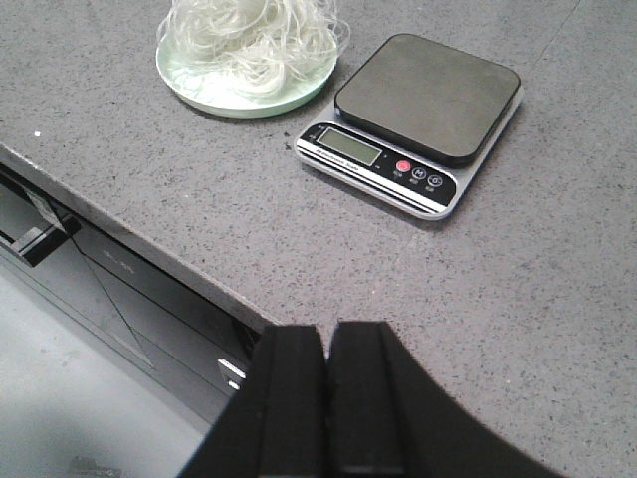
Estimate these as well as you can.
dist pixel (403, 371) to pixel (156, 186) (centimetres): 36.9
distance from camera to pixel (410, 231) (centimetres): 39.8
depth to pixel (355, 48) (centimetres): 54.5
